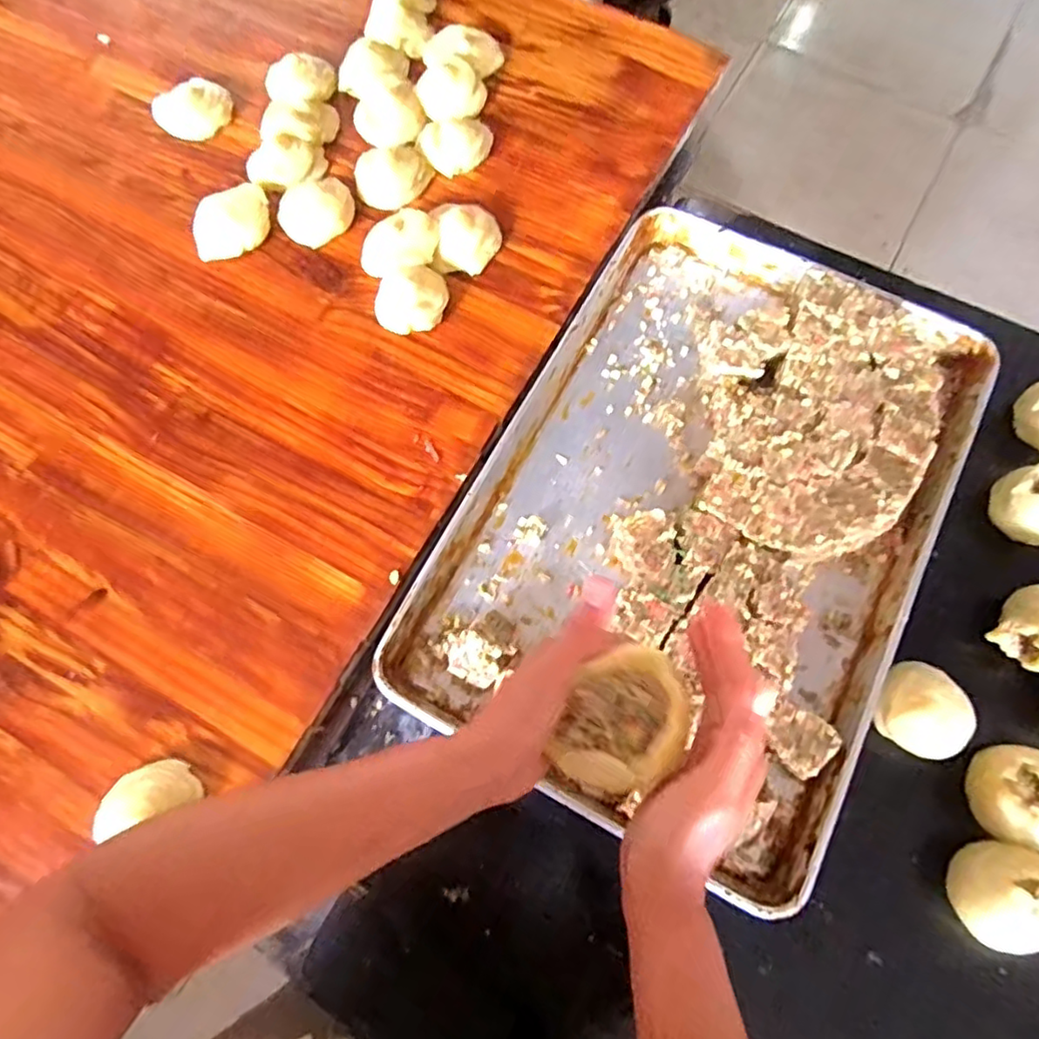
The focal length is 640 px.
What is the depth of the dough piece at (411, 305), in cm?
66.9
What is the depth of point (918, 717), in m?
0.52
